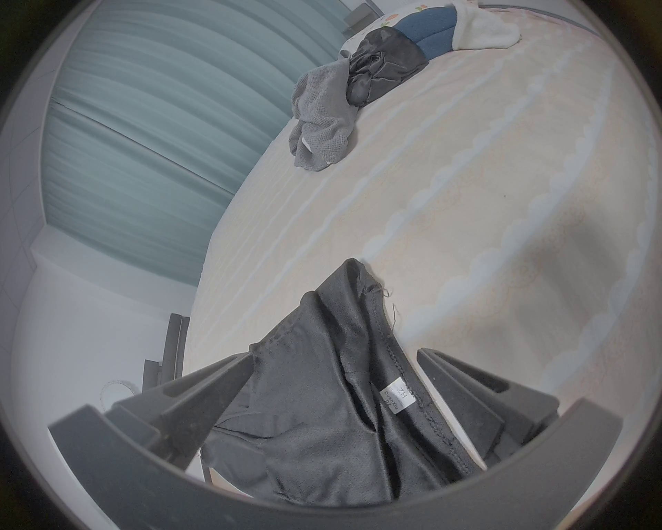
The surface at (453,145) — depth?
12.6 centimeters.
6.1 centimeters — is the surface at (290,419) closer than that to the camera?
No.
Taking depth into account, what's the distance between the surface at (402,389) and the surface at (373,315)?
5.5 centimeters.
